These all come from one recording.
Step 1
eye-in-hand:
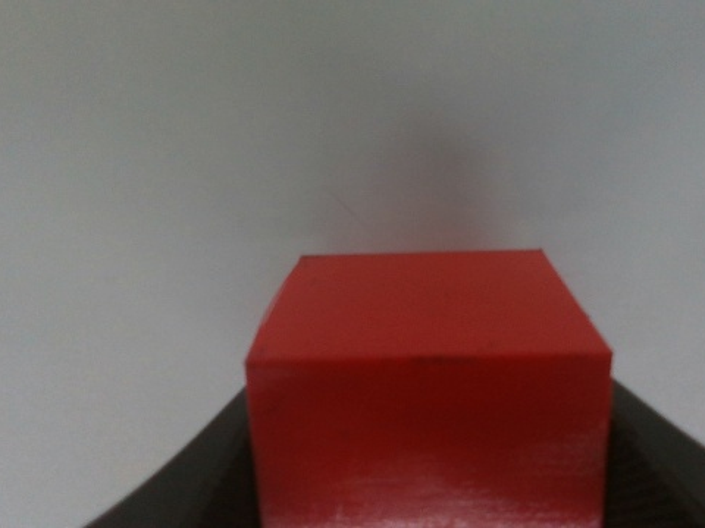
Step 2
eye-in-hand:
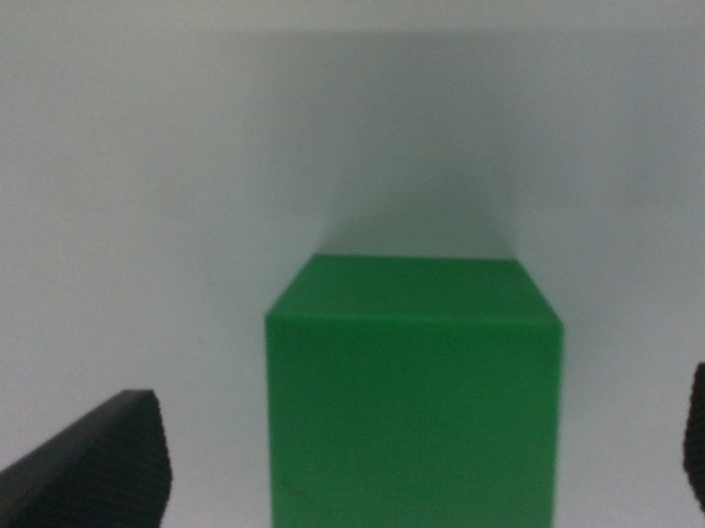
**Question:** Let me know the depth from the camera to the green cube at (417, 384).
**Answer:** 0.125 m.

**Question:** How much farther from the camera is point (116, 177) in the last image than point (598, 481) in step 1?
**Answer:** 0.082 m.

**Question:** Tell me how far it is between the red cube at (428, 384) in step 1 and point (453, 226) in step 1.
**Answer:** 0.065 m.

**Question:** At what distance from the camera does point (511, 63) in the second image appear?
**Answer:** 0.152 m.

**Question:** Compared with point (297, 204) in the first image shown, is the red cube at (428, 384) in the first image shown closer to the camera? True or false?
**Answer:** True.

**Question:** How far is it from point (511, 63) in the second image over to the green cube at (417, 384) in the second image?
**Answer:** 0.078 m.

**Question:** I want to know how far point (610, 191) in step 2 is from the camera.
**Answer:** 0.156 m.

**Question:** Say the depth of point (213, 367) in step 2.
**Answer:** 0.173 m.

